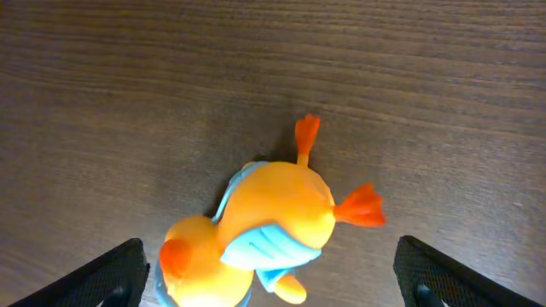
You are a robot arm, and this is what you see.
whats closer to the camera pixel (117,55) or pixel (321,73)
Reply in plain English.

Pixel (321,73).

